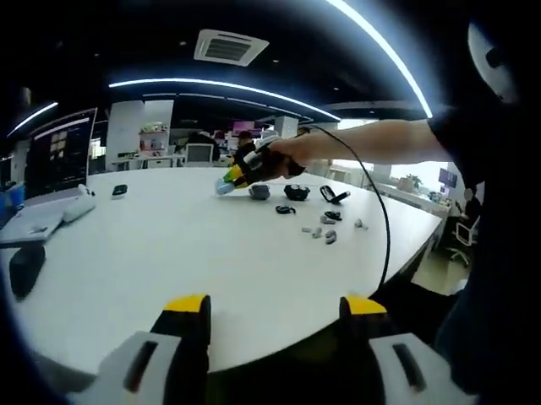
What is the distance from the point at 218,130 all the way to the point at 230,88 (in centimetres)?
222.8

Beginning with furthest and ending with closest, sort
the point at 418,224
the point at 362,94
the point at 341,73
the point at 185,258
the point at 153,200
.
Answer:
1. the point at 362,94
2. the point at 341,73
3. the point at 418,224
4. the point at 153,200
5. the point at 185,258

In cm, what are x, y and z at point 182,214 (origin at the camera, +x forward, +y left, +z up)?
(29.8, 17.0, -0.4)

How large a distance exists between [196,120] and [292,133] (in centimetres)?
357.8

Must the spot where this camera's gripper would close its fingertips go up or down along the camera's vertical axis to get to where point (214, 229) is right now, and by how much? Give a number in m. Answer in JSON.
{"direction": "up", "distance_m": 0.024}

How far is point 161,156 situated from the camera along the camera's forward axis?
279.8 centimetres

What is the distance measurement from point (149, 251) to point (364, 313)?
0.740 ft

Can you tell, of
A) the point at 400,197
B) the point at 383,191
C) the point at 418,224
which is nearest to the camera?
the point at 418,224

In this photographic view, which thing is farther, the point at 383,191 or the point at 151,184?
the point at 383,191

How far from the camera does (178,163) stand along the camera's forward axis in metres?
2.854

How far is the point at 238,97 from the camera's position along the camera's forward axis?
173.73 inches

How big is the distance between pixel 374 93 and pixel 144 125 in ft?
16.566

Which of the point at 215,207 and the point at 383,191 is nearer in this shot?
the point at 215,207

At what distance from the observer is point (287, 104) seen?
481.4 cm

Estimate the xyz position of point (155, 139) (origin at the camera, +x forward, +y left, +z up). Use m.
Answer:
(2.876, 2.462, 1.518)

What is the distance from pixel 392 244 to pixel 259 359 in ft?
1.001

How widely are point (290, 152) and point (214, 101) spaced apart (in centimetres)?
558.1

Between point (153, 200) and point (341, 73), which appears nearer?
point (153, 200)

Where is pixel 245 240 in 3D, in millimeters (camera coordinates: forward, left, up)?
(244, 40, -38)

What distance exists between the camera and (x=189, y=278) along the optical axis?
0.151 meters

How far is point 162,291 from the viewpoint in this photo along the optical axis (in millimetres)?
125

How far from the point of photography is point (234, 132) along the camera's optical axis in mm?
3147

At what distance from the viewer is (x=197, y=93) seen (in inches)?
149.38

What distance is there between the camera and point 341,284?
17.0cm

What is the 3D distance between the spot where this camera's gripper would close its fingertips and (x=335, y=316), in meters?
0.067

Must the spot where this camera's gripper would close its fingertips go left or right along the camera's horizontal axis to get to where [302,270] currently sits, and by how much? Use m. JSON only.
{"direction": "right", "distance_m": 0.033}

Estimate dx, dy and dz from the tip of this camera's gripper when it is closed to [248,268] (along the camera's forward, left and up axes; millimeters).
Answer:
(59, 25, -10)
